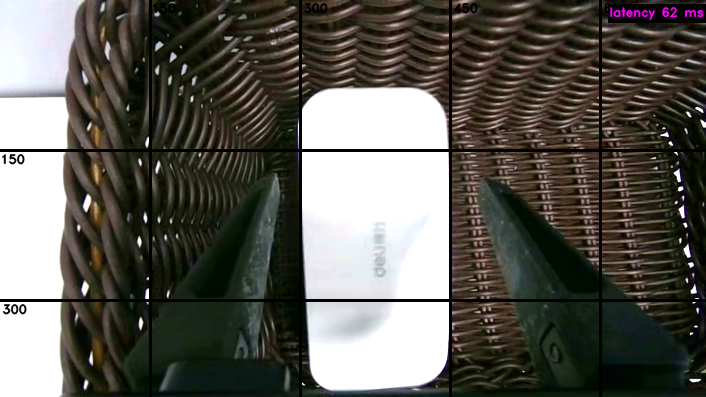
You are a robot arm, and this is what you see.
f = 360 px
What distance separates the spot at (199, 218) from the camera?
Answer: ~0.131 m.
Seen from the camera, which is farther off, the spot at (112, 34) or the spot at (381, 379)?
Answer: The spot at (381, 379).
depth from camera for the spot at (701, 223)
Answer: ~0.192 m.
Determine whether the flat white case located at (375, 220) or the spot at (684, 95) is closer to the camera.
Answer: The flat white case located at (375, 220).
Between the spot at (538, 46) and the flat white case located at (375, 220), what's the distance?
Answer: ~0.093 m.
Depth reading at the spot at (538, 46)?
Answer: ~0.136 m.
